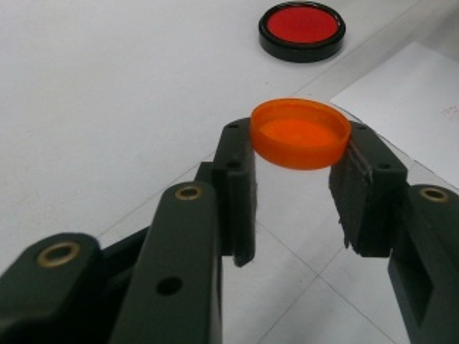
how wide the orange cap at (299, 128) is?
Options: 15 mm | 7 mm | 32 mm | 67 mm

32 mm

